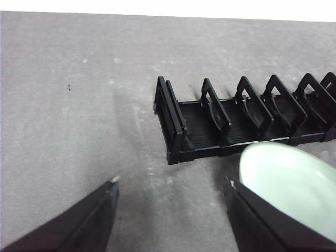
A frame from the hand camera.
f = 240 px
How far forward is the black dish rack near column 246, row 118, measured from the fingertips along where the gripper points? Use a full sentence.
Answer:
For the fingertips to be even with the black dish rack near column 246, row 118, the arm must advance 30.5 centimetres.
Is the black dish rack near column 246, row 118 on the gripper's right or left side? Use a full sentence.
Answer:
Compared with the jaws, the black dish rack near column 246, row 118 is off to the right.
